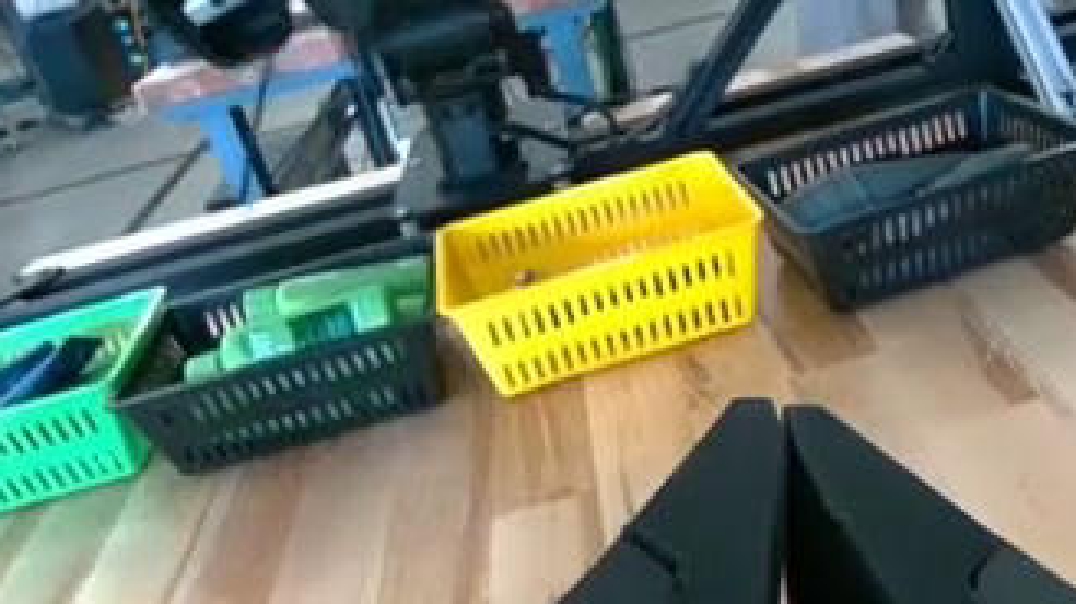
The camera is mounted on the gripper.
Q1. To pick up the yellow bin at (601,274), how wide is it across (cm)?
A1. 14.5 cm.

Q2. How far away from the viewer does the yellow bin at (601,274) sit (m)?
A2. 0.482 m.

